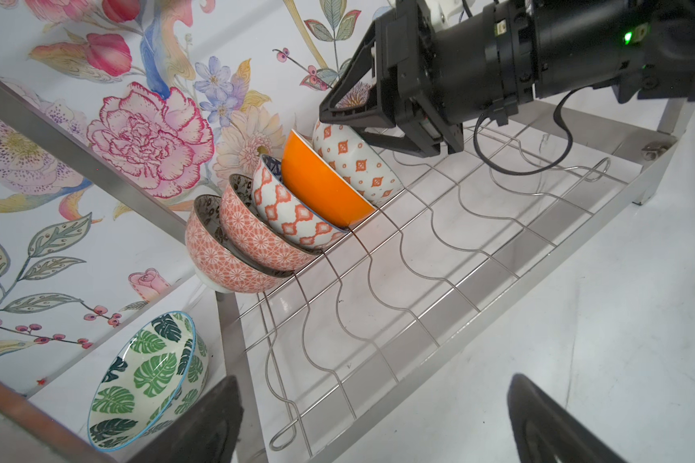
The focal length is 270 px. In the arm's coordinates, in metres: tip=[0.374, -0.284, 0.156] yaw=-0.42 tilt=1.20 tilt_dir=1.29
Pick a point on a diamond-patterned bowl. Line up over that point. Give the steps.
Diamond-patterned bowl: pixel (361, 163)
Where the gripper would land: (445, 441)
Offset right in the image ~ -0.027 m
Offset up in the image ~ 0.182 m
Image right, in the arm's axes = (cos(yaw), sin(yaw)) = (cos(-0.42), sin(-0.42)) = (0.913, -0.408)
Image up, in the arm's axes = (-sin(yaw), cos(yaw)) = (0.408, 0.913)
Move = offset right * image right + offset up * image up = -0.027 * (0.913, -0.408) + 0.182 * (0.408, 0.913) = (0.050, 0.177) m
New position = tip + move = (0.374, -0.284) + (0.050, 0.177) = (0.424, -0.107) m
Length of the move = sqrt(0.050**2 + 0.177**2) = 0.184 m
Lined up to begin with (within 0.02 m)? 0.184 >= 0.02, so no
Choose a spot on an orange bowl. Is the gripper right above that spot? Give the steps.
Orange bowl: pixel (322, 184)
Where the gripper would land: (445, 441)
Offset right in the image ~ -0.061 m
Offset up in the image ~ 0.166 m
Image right, in the arm's axes = (cos(yaw), sin(yaw)) = (cos(-0.42), sin(-0.42)) = (0.913, -0.408)
Image up, in the arm's axes = (-sin(yaw), cos(yaw)) = (0.408, 0.913)
Move = offset right * image right + offset up * image up = -0.061 * (0.913, -0.408) + 0.166 * (0.408, 0.913) = (0.012, 0.176) m
New position = tip + move = (0.374, -0.284) + (0.012, 0.176) = (0.386, -0.108) m
Length of the move = sqrt(0.012**2 + 0.176**2) = 0.176 m
Lined up (within 0.02 m)? 0.176 >= 0.02, so no
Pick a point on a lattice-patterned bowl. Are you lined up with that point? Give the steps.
Lattice-patterned bowl: pixel (288, 211)
Where the gripper would land: (445, 441)
Offset right in the image ~ -0.092 m
Offset up in the image ~ 0.147 m
Image right, in the arm's axes = (cos(yaw), sin(yaw)) = (cos(-0.42), sin(-0.42)) = (0.913, -0.408)
Image up, in the arm's axes = (-sin(yaw), cos(yaw)) = (0.408, 0.913)
Move = offset right * image right + offset up * image up = -0.092 * (0.913, -0.408) + 0.147 * (0.408, 0.913) = (-0.024, 0.172) m
New position = tip + move = (0.374, -0.284) + (-0.024, 0.172) = (0.350, -0.112) m
Length of the move = sqrt((-0.024)**2 + 0.172**2) = 0.174 m
Lined up (within 0.02 m)? 0.174 >= 0.02, so no
